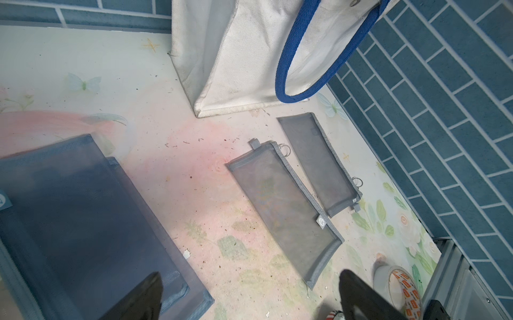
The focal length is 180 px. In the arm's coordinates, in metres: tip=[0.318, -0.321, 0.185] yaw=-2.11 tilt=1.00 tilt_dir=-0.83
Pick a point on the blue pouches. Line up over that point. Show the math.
Blue pouches: at (82, 207)
Spot straight below the gripper: (197, 271)
Gap right in the image ≈ -0.145 m
Gap up in the image ≈ 0.067 m
Image right, in the arm's axes = (cos(yaw), sin(yaw)) = (cos(-2.11), sin(-2.11)) = (-0.513, -0.858)
Image up, in the arm's axes = (-sin(yaw), cos(yaw)) = (0.858, -0.513)
Move = gap right * image right + gap up * image up = -0.145 * (-0.513, -0.858) + 0.067 * (0.858, -0.513) = (0.132, 0.090) m
Goal = tip + move = (0.318, -0.321) + (0.132, 0.090) = (0.450, -0.231) m
Distance to move = sqrt(0.132^2 + 0.090^2) = 0.160 m
Lined up already (within 0.02 m)? 0.160 >= 0.02, so no
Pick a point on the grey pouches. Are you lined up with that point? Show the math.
Grey pouches: at (282, 204)
Spot straight below the gripper: (197, 271)
Gap right in the image ≈ 0.140 m
Gap up in the image ≈ 0.100 m
Image right, in the arm's axes = (cos(yaw), sin(yaw)) = (cos(-2.11), sin(-2.11)) = (-0.513, -0.858)
Image up, in the arm's axes = (-sin(yaw), cos(yaw)) = (0.858, -0.513)
Move = gap right * image right + gap up * image up = 0.140 * (-0.513, -0.858) + 0.100 * (0.858, -0.513) = (0.014, -0.171) m
Goal = tip + move = (0.318, -0.321) + (0.014, -0.171) = (0.332, -0.492) m
Distance to move = sqrt(0.014^2 + (-0.171)^2) = 0.172 m
Lined up (within 0.02 m)? 0.172 >= 0.02, so no
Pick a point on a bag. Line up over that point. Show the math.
Bag: at (250, 55)
Spot straight below the gripper: (197, 271)
Gap right in the image ≈ 0.022 m
Gap up in the image ≈ 0.258 m
Image right, in the arm's axes = (cos(yaw), sin(yaw)) = (cos(-2.11), sin(-2.11)) = (-0.513, -0.858)
Image up, in the arm's axes = (-sin(yaw), cos(yaw)) = (0.858, -0.513)
Move = gap right * image right + gap up * image up = 0.022 * (-0.513, -0.858) + 0.258 * (0.858, -0.513) = (0.210, -0.151) m
Goal = tip + move = (0.318, -0.321) + (0.210, -0.151) = (0.528, -0.472) m
Distance to move = sqrt(0.210^2 + (-0.151)^2) = 0.259 m
Lined up already (within 0.02 m)? 0.259 >= 0.02, so no
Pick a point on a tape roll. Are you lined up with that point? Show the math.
Tape roll: at (403, 291)
Spot straight below the gripper: (197, 271)
Gap right in the image ≈ 0.406 m
Gap up in the image ≈ -0.037 m
Image right, in the arm's axes = (cos(yaw), sin(yaw)) = (cos(-2.11), sin(-2.11)) = (-0.513, -0.858)
Image up, in the arm's axes = (-sin(yaw), cos(yaw)) = (0.858, -0.513)
Move = gap right * image right + gap up * image up = 0.406 * (-0.513, -0.858) + (-0.037) * (0.858, -0.513) = (-0.240, -0.329) m
Goal = tip + move = (0.318, -0.321) + (-0.240, -0.329) = (0.078, -0.650) m
Distance to move = sqrt((-0.240)^2 + (-0.329)^2) = 0.407 m
Lined up (within 0.02 m)? 0.407 >= 0.02, so no
